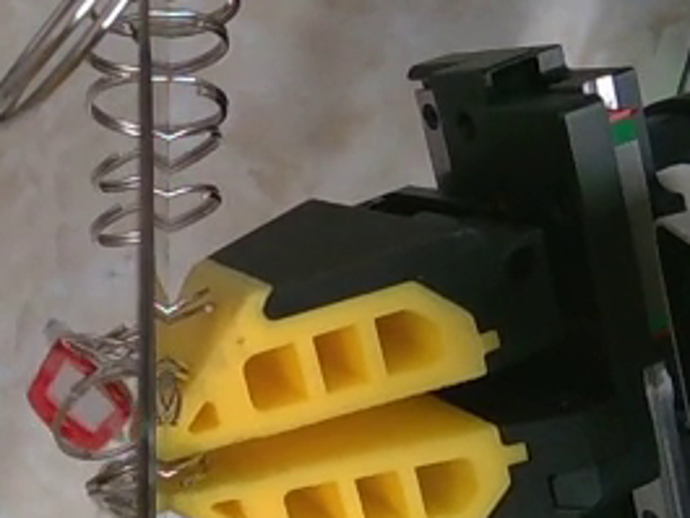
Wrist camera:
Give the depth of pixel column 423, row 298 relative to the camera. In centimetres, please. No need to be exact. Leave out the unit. 18
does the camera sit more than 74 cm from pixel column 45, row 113 No.
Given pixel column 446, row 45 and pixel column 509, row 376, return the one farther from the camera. pixel column 446, row 45
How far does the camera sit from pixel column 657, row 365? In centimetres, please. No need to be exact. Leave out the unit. 19
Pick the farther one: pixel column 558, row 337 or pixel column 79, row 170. pixel column 79, row 170
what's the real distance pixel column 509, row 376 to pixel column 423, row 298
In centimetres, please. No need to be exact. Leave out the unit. 3
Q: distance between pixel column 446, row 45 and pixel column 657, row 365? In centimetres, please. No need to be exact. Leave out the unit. 34
